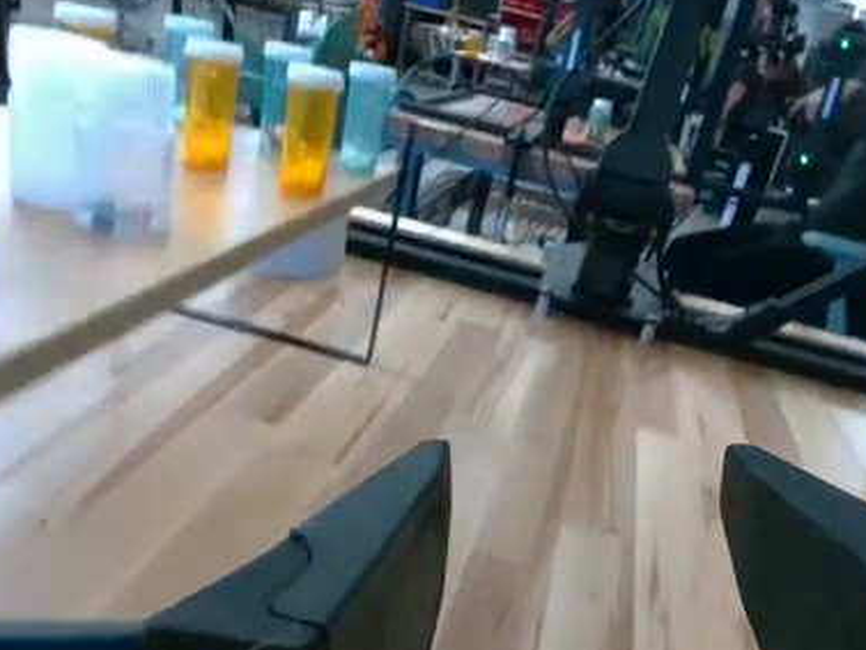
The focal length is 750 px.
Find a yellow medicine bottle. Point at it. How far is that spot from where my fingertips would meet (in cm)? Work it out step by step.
Where the fingertips would meet: pixel (602, 480), depth ≈ 11.0 cm
Yellow medicine bottle: pixel (214, 56), depth ≈ 35.8 cm
Ahead = object depth - fingertip depth = 35.8 - 11.0 = 24.8 cm
Right of the fingertips ≈ -16.4 cm
Down from the fingertips ≈ -16.2 cm
Straight-line distance = sqrt(ahead^2 + right^2 + down^2) = sqrt(24.8^2 + (-16.4)^2 + (-16.2)^2) = 33.9 cm
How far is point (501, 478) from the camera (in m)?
0.456
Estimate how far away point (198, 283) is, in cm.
26.9
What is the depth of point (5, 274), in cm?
22.2
